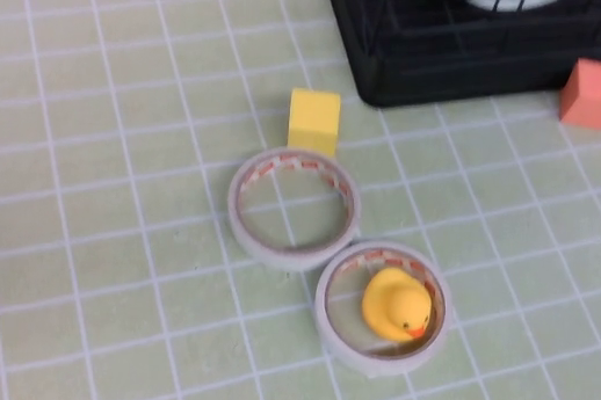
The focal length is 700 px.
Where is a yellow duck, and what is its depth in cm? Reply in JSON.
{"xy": [396, 304], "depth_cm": 45.6}
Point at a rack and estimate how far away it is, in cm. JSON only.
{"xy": [415, 51], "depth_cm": 55.7}
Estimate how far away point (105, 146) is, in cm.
51.4
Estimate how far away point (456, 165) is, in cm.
55.2
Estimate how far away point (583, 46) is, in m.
0.581
